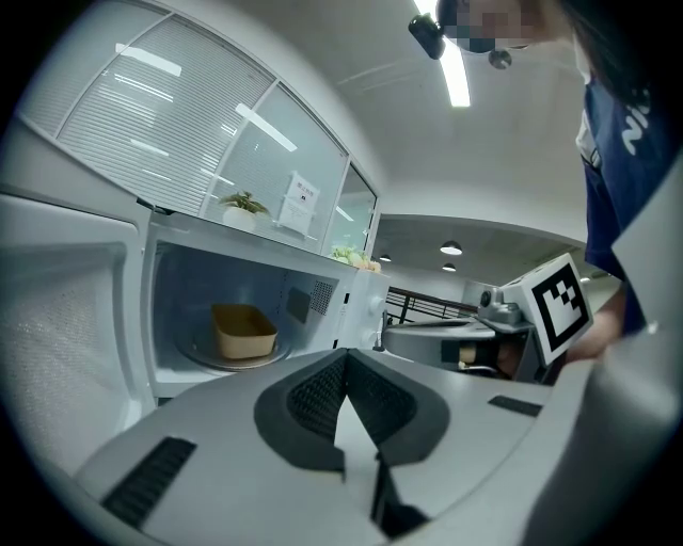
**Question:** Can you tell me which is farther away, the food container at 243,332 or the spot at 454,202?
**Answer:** the spot at 454,202

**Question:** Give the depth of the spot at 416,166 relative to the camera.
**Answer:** roughly 7.5 feet

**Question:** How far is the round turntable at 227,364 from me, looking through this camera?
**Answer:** roughly 0.7 feet

